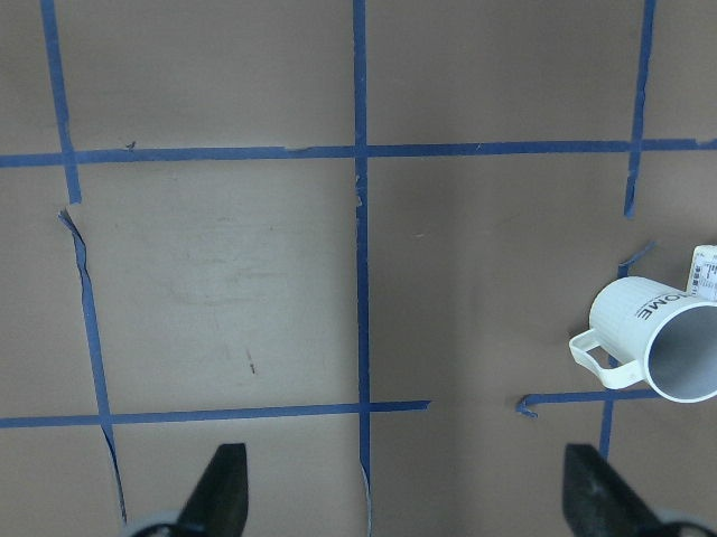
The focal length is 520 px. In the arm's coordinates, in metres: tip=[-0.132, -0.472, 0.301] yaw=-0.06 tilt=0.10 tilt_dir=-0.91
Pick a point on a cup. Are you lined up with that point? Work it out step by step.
Cup: pixel (655, 329)
Where the gripper would land: (354, 271)
Error right in the picture ≈ 0.221 m
Error up in the picture ≈ -0.035 m
Picture right, in the arm's axes = (cos(yaw), sin(yaw)) = (cos(-0.06), sin(-0.06)) = (0.998, -0.060)
Picture up, in the arm's axes = (-sin(yaw), cos(yaw)) = (0.060, 0.998)
Move = error right × picture right + error up × picture up = 0.221 × (0.998, -0.060) + (-0.035) × (0.060, 0.998) = (0.218, -0.048) m
New position = tip + move = (-0.132, -0.472) + (0.218, -0.048) = (0.086, -0.520) m
Length of the move = √(0.218² + (-0.048)²) = 0.223 m
Lined up (within 0.02 m)? 0.223 ≥ 0.02, so no
